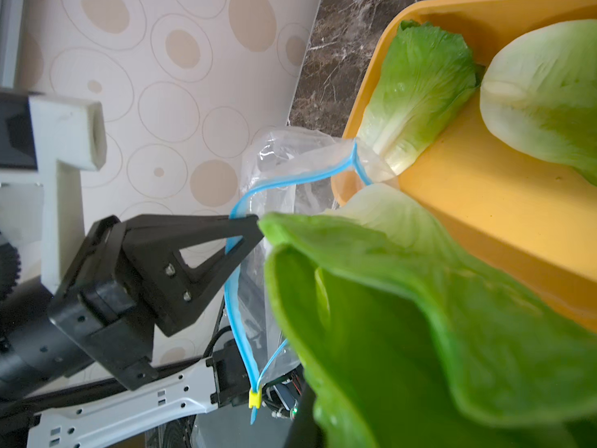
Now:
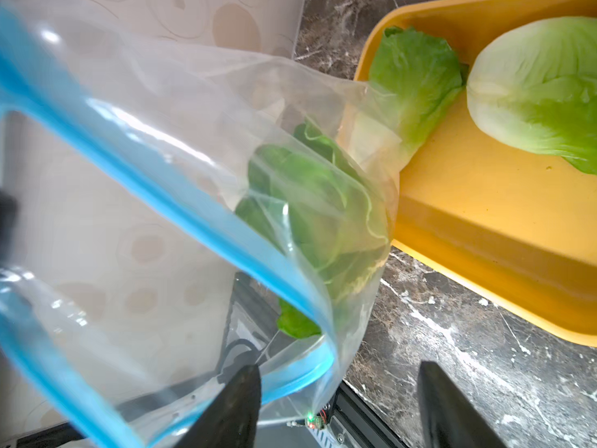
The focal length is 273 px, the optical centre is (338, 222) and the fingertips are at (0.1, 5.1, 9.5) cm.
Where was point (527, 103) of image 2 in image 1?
[543, 107]
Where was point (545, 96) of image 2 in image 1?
[562, 100]
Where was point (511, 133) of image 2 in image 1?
[523, 139]
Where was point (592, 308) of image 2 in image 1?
[592, 325]
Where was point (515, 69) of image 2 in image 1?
[532, 71]
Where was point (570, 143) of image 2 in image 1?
[583, 153]
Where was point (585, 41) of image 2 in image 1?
out of view
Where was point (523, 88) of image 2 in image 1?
[539, 91]
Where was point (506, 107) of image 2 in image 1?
[521, 110]
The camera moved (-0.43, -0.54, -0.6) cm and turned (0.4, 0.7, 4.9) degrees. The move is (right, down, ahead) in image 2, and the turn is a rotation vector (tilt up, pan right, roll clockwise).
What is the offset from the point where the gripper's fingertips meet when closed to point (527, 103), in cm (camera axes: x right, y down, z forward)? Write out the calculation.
In image 1: (543, 107)
Lens distortion: small
Without the rotation = (543, 107) rotated by (-0.4, -0.7, -4.9) degrees = (527, 94)
Disparity in y = 94 - 103 = -9 px, too small to triangulate
Depth by eye ≈ 22.4 cm
Right of the camera ≈ 15.6 cm
Down from the camera ≈ -9.1 cm
From the fingertips = (right, down, depth) - fingertips = (15.6, -9.1, 22.4) - (0.1, 5.1, 9.5) = (15.5, -14.2, 12.9) cm
Is that point where the fingertips would close? no
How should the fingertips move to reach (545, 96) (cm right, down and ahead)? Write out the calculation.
In image 1: (562, 100)
Lens distortion: small, but non-square pixels can throw off triangulation
Depth by eye ≈ 20.9 cm
Right of the camera ≈ 15.9 cm
Down from the camera ≈ -9.0 cm
From the fingertips = (right, down, depth) - fingertips = (15.9, -9.0, 20.9) - (0.1, 5.1, 9.5) = (15.8, -14.1, 11.4) cm
Is that point where the fingertips would close? no
